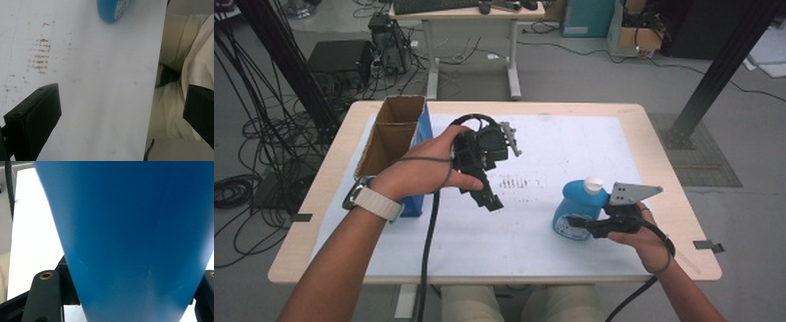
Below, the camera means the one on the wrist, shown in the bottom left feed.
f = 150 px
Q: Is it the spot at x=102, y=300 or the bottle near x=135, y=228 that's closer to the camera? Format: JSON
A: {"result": "bottle near x=135, y=228"}
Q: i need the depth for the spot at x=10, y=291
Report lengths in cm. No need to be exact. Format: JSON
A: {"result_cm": 17}
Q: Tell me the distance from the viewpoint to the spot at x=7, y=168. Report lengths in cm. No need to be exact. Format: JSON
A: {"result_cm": 32}
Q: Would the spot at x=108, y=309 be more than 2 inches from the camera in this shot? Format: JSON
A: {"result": true}
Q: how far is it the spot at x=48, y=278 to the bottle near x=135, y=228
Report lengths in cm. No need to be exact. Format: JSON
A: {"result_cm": 5}
